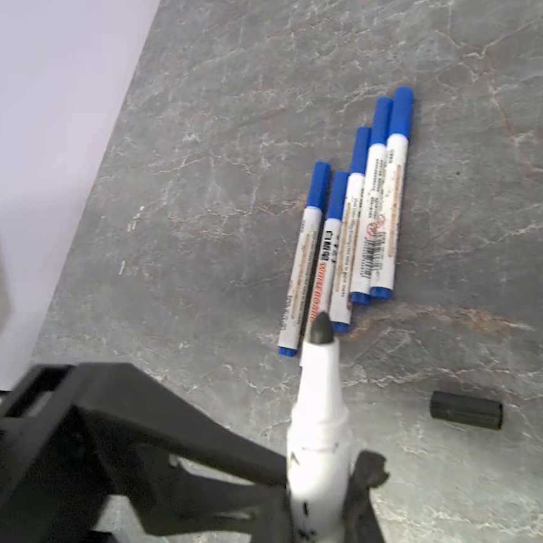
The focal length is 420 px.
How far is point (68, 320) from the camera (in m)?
0.54
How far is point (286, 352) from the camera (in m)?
0.30
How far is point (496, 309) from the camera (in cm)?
22.6
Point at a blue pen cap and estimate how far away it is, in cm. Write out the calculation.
Location: (403, 99)
Endpoints: (399, 133), (406, 86)
Apparent size = √((406 - 399)² + (133 - 86)²) = 48 px
Real size ≈ 3.2 cm
Distance from the camera = focal length · real size / apparent size = 420 · 3.2 / 48 = 28.0 cm
